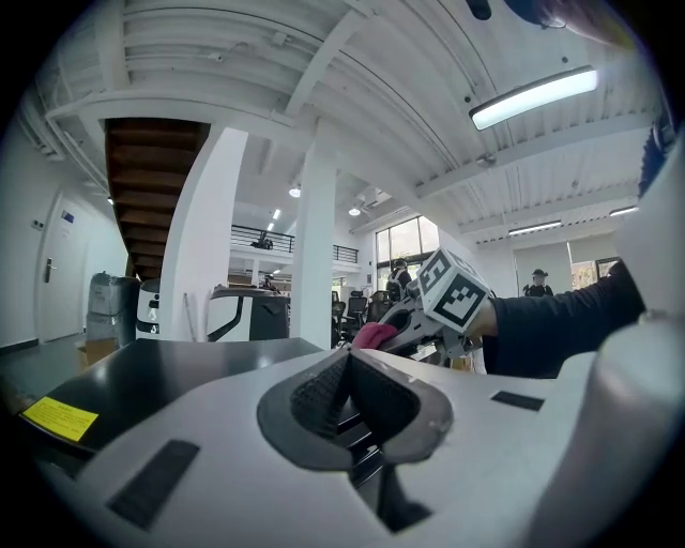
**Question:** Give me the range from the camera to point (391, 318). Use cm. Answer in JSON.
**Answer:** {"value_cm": 26.5}

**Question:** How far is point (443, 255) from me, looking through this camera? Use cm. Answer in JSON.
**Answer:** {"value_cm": 18.5}

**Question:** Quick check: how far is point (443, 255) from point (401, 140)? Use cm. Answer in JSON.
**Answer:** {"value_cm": 189.1}

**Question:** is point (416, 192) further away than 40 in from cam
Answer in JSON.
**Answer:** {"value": true}

